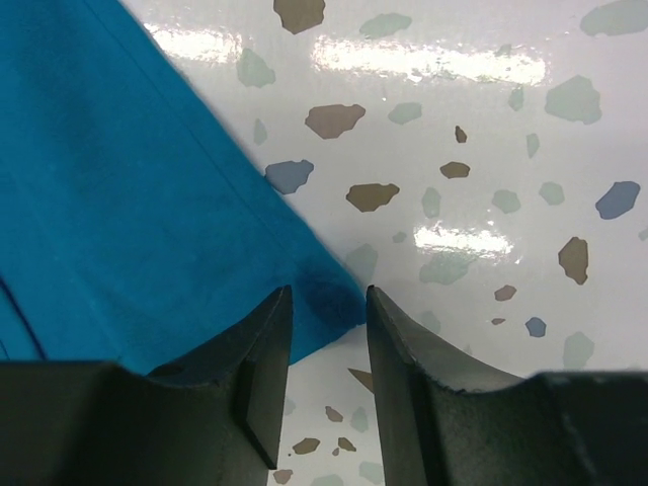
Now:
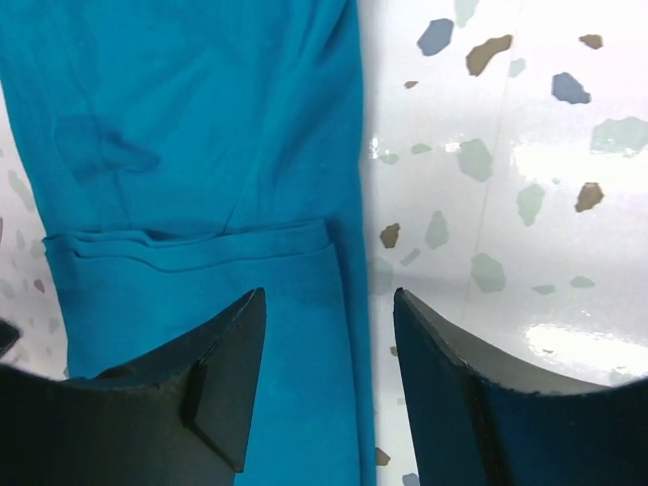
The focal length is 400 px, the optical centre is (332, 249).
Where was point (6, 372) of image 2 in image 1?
on the gripper
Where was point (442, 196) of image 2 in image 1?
out of view
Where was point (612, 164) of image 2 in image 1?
out of view
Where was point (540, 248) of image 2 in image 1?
out of view
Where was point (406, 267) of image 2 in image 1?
out of view
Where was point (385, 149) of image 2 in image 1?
out of view
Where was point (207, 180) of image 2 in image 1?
out of view
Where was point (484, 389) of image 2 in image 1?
on the gripper
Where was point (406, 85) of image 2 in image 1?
out of view
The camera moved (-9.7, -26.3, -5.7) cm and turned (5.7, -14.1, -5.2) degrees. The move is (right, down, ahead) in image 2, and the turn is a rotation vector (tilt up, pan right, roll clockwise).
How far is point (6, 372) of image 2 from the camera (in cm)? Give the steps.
Same point in image 1: it moves with the camera, so can't triangulate
Depth ~ 3.6 cm
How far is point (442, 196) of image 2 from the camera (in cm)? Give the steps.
Same point in image 1: out of view, so can't triangulate
Depth ~ 17.6 cm
